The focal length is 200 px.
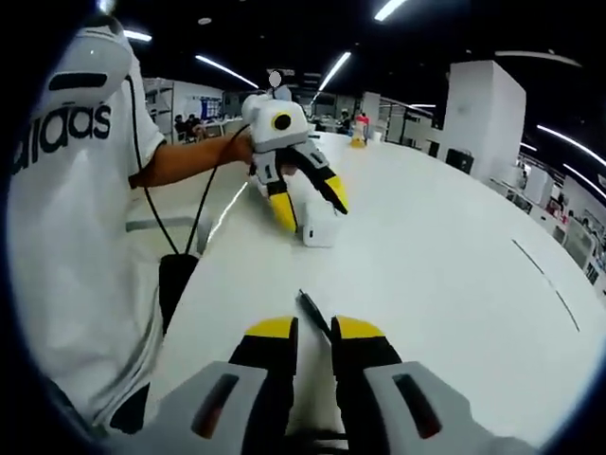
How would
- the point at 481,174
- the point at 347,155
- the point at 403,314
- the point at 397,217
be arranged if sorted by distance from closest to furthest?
the point at 403,314 → the point at 397,217 → the point at 347,155 → the point at 481,174

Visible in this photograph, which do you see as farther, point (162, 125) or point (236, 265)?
point (162, 125)

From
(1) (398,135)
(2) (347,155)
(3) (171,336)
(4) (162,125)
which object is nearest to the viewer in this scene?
(3) (171,336)

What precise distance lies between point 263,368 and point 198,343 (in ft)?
0.268

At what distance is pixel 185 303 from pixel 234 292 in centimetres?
4.6

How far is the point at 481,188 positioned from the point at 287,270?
1105 millimetres

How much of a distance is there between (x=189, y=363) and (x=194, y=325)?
3.2 centimetres

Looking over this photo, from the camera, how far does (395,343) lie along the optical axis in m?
0.125

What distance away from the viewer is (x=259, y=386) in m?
0.049

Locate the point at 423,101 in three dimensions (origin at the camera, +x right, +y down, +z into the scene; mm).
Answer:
(3071, -3617, 4094)

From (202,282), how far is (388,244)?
21.3 cm

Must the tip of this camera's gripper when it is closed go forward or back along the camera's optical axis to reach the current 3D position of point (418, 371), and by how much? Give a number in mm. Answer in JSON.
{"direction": "back", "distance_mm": 75}

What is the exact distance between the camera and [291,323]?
0.098 m

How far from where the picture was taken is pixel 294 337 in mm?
88

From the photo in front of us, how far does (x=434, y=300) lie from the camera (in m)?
0.160

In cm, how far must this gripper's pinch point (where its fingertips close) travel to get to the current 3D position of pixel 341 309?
2.7

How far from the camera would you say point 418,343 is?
0.123 metres

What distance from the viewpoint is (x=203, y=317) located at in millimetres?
127

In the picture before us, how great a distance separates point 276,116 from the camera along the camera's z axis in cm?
22.0

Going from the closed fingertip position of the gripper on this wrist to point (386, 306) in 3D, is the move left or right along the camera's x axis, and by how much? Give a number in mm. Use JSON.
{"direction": "right", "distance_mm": 51}

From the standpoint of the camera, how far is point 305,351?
0.118 meters

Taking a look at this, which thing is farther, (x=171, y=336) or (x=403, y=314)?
(x=403, y=314)

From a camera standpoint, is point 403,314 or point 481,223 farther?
point 481,223

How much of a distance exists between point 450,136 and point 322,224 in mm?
3610

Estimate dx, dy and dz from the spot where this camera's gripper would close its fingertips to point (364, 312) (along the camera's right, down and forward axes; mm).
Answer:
(30, 11, 22)

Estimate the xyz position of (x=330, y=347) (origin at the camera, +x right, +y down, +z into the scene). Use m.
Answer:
(0.012, 0.081, 0.122)

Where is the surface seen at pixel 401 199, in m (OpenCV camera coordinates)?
(0.178, -0.065, 0.379)
